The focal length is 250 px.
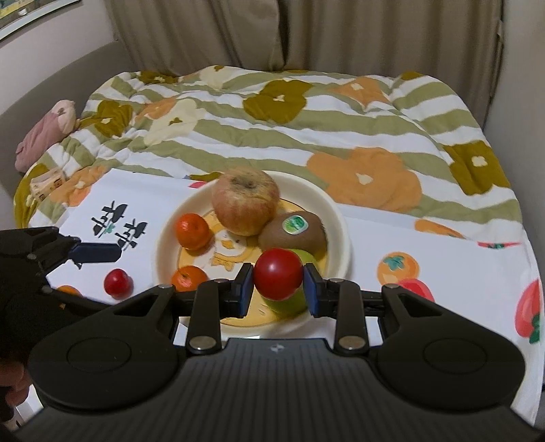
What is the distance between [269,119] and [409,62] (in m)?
0.760

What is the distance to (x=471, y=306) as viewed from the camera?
0.622ft

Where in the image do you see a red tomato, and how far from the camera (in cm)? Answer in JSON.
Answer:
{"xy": [278, 278], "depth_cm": 13.0}

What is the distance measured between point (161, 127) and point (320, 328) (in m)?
0.920

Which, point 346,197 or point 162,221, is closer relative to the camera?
point 162,221

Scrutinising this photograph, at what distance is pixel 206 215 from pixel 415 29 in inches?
46.12

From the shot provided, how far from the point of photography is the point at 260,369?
0.158 ft

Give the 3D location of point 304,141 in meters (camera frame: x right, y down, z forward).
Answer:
(0.082, -0.193, 0.697)

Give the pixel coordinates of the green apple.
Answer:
(290, 303)

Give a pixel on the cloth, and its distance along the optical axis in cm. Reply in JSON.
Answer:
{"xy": [375, 238], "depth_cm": 26.6}

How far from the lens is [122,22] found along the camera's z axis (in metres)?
1.061

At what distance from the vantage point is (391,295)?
0.082m

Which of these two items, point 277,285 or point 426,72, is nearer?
point 277,285

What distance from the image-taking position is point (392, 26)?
81.5cm

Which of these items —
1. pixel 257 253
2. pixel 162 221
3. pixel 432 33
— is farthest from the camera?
pixel 432 33

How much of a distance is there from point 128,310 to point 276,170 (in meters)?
0.565

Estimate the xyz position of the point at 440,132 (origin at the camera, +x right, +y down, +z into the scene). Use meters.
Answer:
(0.546, -0.254, 0.683)

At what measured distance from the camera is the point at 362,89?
85.9 cm

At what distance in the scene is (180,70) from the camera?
1328 millimetres

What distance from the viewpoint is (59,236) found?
15.1cm
